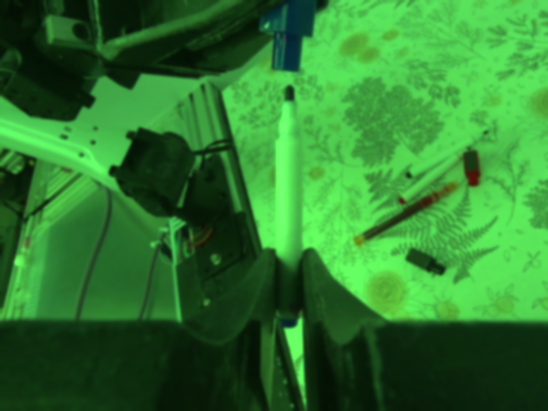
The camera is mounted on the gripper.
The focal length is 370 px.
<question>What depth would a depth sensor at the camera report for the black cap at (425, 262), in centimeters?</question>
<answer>32.3 cm</answer>
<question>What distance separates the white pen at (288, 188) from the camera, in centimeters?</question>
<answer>12.3 cm</answer>
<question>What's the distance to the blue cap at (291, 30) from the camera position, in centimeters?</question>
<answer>10.7 cm</answer>
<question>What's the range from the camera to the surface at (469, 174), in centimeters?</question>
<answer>33.7 cm</answer>
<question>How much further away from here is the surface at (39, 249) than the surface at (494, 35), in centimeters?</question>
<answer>39.5 cm</answer>
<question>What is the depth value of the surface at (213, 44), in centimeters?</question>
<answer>14.2 cm</answer>
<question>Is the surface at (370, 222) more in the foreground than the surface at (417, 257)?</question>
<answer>No</answer>
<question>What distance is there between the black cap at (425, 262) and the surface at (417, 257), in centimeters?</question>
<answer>0.7 cm</answer>
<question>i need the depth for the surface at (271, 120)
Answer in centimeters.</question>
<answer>55.6 cm</answer>
